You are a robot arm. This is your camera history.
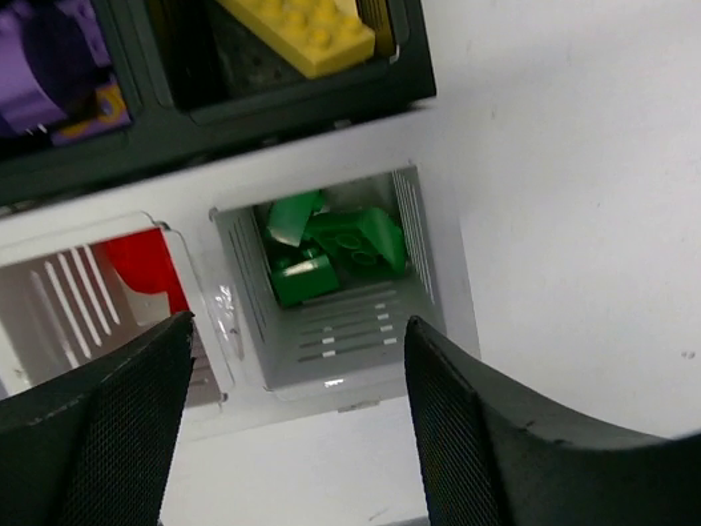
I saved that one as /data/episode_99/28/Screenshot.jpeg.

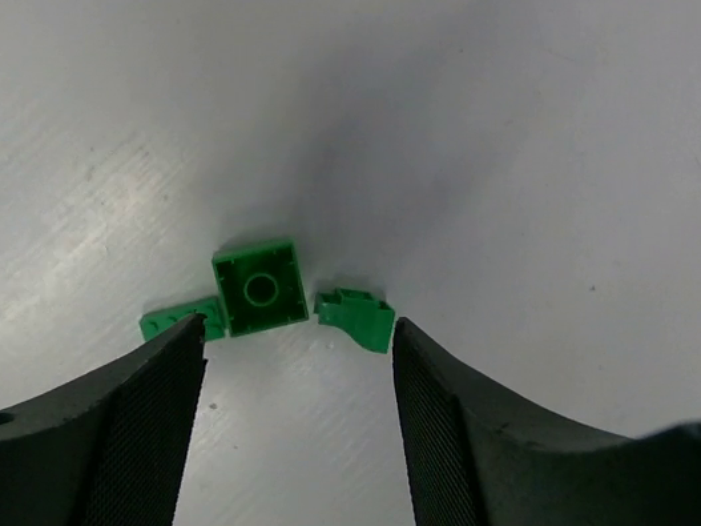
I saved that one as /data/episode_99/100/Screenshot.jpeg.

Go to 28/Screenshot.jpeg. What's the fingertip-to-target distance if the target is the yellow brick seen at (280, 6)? roughly 13.9 cm
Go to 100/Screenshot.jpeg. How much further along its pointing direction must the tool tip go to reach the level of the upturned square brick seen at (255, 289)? 3.9 cm.
